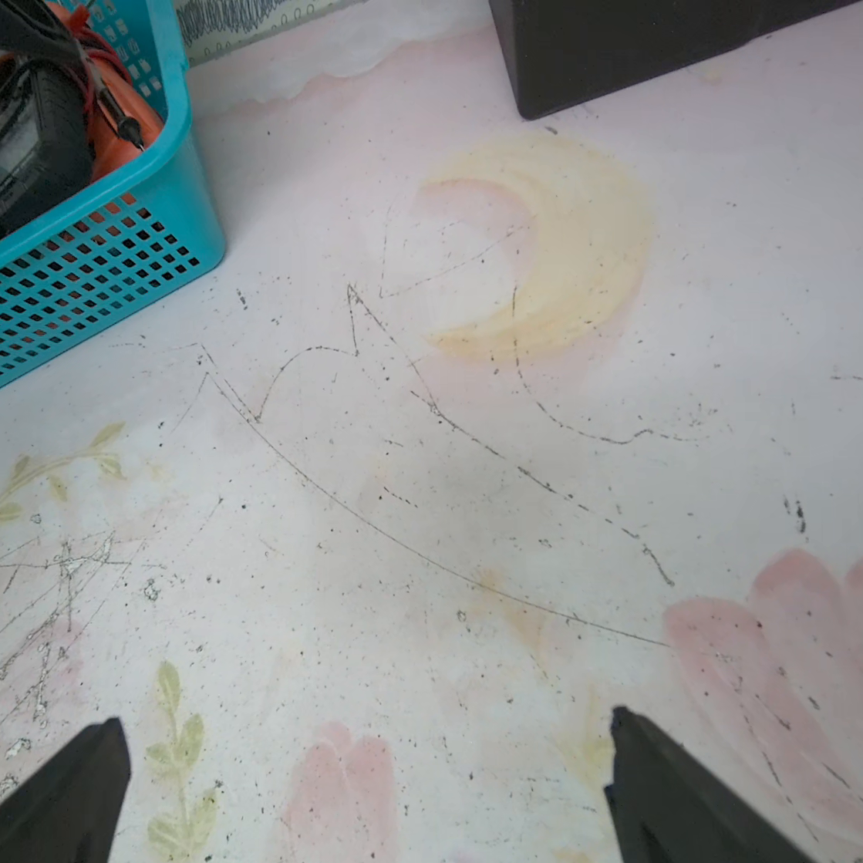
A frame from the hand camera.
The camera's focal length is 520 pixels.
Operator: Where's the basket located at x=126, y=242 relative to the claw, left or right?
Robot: Left
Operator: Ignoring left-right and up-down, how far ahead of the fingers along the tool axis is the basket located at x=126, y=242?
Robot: 27.4 centimetres
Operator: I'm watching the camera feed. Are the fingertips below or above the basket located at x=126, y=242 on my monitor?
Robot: Below
